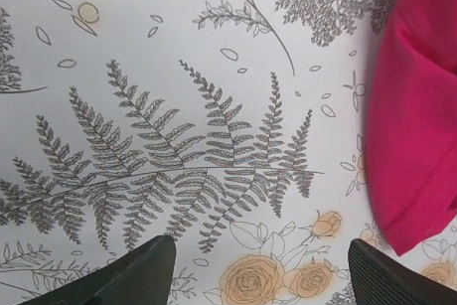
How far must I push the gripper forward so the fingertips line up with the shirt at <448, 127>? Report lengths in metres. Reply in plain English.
0.084 m from the fingertips.
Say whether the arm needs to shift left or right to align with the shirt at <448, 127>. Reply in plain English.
That's right.
